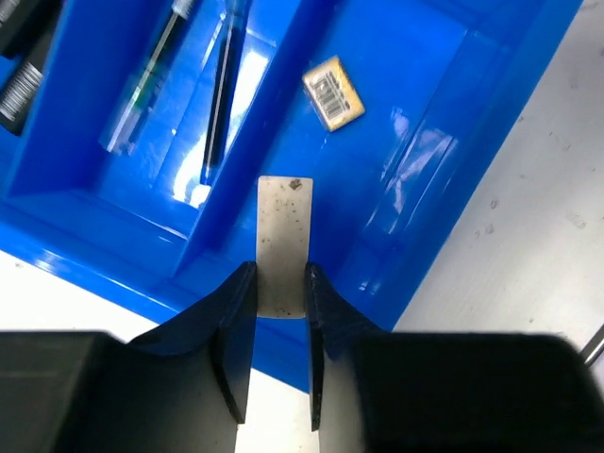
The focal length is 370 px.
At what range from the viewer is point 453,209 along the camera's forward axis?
0.142m

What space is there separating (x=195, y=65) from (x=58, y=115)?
7.6 centimetres

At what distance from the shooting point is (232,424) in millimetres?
94

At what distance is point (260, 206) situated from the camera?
0.456ft

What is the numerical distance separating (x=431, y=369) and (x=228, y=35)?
0.209 m

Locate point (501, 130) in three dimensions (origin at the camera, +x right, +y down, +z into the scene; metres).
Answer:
(0.077, -0.037, 0.136)

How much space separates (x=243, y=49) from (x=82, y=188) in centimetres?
12.4

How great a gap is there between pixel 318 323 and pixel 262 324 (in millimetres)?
84

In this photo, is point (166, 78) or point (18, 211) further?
point (166, 78)

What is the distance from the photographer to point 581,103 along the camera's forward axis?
0.696ft

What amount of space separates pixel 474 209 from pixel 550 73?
8.7 centimetres

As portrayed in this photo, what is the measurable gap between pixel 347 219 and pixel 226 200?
7.2 centimetres

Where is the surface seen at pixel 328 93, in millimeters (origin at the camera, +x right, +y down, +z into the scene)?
(18, -72, 196)

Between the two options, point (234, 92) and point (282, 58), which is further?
point (234, 92)

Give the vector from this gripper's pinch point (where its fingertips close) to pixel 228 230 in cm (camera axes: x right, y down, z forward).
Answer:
(-3.5, -1.6, 7.7)

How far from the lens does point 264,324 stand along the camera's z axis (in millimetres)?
167

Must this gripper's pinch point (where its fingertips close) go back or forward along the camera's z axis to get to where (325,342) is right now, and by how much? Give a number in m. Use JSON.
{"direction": "back", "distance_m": 0.076}

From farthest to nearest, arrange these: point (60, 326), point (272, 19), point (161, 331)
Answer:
point (60, 326) > point (272, 19) > point (161, 331)

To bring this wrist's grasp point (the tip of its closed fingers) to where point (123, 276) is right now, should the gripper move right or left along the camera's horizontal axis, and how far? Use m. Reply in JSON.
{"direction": "left", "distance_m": 0.064}

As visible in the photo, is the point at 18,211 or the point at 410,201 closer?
the point at 18,211

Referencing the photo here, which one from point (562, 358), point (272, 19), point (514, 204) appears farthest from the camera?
point (514, 204)

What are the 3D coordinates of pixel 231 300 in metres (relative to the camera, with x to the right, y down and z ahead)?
(-0.018, 0.020, 0.103)

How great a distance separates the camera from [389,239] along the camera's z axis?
0.735 feet

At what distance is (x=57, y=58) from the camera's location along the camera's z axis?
0.538 feet

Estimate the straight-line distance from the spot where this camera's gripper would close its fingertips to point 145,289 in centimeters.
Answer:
5.5

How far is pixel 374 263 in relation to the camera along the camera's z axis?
227mm

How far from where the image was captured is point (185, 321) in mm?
87
